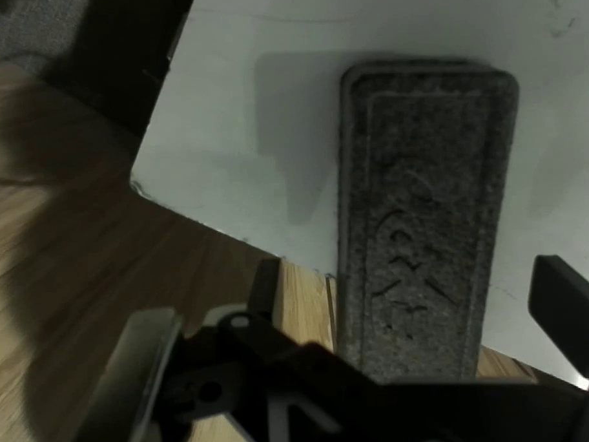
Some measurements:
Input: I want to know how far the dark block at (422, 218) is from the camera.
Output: 146 millimetres, roughly.
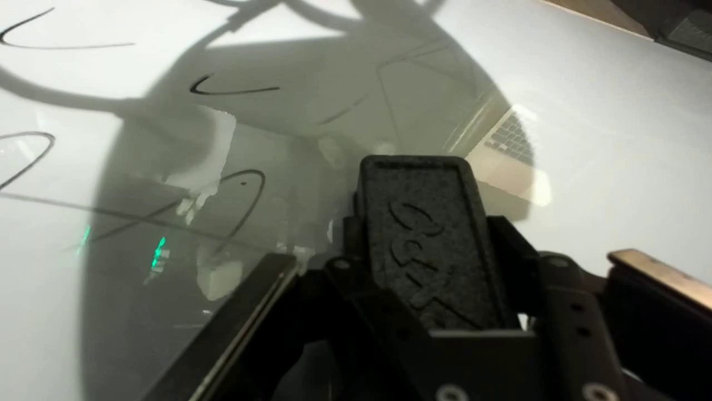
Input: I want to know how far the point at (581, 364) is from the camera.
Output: 76 millimetres, roughly.
